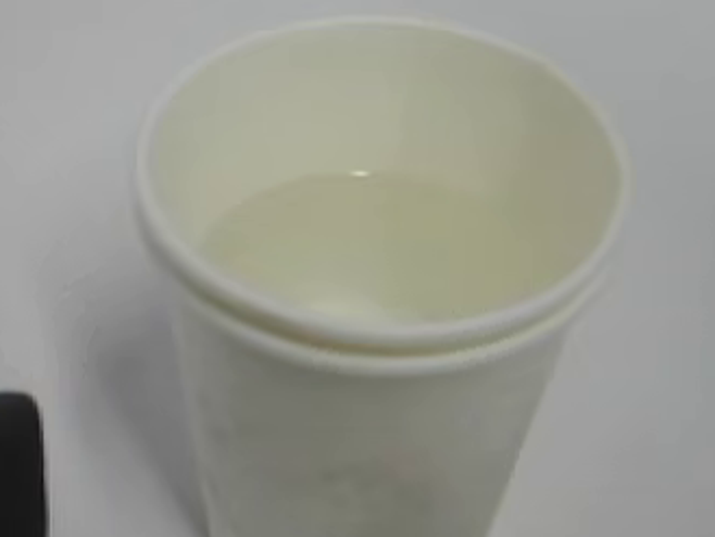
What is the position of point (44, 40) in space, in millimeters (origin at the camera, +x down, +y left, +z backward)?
(-71, 97, -328)

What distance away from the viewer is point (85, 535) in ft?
0.642

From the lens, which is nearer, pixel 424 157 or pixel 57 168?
pixel 424 157

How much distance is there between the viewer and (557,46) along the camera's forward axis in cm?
34.3

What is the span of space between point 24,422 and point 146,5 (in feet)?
0.852

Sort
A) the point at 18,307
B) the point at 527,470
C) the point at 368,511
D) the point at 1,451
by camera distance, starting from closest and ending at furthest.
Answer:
the point at 1,451
the point at 368,511
the point at 527,470
the point at 18,307

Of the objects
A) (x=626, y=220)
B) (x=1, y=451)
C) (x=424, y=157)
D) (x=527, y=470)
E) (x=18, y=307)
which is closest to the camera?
(x=1, y=451)

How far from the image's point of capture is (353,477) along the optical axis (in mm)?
141

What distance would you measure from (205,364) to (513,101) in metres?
0.067

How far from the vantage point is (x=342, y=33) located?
0.170m

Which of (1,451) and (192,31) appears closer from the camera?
(1,451)

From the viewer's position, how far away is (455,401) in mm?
131

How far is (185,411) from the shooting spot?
218 millimetres

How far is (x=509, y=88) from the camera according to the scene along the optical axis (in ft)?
0.558

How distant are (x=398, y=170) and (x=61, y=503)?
0.086m

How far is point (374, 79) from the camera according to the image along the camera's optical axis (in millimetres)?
174

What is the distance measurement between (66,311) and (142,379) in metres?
0.027

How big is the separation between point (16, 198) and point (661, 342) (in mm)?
159

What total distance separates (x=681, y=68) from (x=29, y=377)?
8.75 inches

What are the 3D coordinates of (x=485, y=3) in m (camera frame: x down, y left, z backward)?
(-0.092, -0.045, -0.365)

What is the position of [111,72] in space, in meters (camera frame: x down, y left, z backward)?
(-0.058, 0.073, -0.316)

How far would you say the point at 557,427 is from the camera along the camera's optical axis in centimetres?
22.1

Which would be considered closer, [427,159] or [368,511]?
[368,511]
